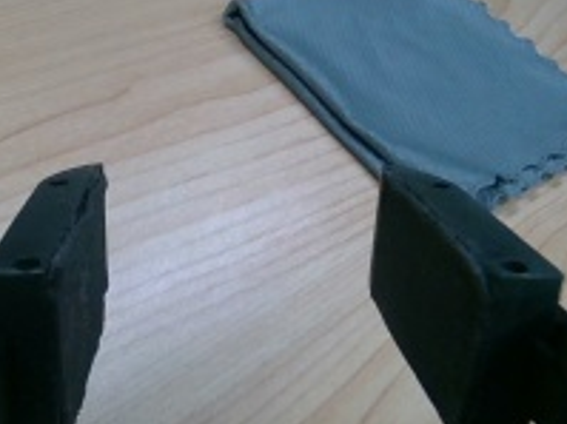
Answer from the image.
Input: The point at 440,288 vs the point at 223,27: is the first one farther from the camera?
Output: Nope
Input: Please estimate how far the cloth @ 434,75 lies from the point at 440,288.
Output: About 188 mm, straight-line.
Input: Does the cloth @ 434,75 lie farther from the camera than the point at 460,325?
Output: Yep
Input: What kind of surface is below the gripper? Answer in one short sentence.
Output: It is a light surface with a wood grain pattern.
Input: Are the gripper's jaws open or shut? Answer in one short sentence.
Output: The gripper's jaws are open.
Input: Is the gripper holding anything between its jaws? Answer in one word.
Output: No
